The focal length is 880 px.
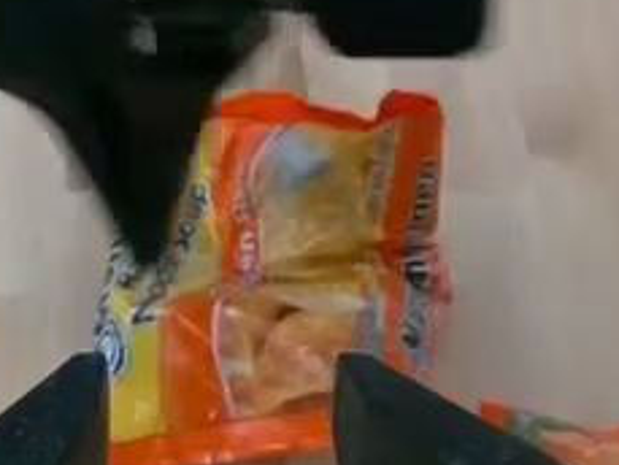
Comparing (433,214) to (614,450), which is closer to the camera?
(614,450)

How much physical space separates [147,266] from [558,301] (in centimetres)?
13.1

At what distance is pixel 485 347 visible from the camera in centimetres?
29.1

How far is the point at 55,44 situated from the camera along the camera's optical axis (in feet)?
0.514

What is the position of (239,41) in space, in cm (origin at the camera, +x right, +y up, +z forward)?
(-1.8, 4.7, 21.7)

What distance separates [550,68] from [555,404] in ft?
0.414

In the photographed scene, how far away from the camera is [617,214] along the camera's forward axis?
1.009 ft

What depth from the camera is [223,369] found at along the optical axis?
262 millimetres

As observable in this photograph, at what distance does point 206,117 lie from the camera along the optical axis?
23.3 centimetres

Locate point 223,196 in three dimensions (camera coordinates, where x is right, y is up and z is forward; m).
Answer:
(-0.030, 0.012, 0.295)

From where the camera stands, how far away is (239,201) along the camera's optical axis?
0.292 m

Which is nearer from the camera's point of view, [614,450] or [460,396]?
[614,450]

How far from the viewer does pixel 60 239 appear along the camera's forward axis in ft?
1.086

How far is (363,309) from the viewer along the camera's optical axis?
0.263m

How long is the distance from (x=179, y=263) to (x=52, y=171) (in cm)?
9.4

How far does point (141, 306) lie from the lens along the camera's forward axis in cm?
28.0

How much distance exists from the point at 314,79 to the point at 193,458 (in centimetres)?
15.9

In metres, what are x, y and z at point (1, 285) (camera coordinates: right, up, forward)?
(-0.120, -0.020, 0.325)

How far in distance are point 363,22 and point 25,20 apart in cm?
7.5

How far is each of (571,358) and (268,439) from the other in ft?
0.318
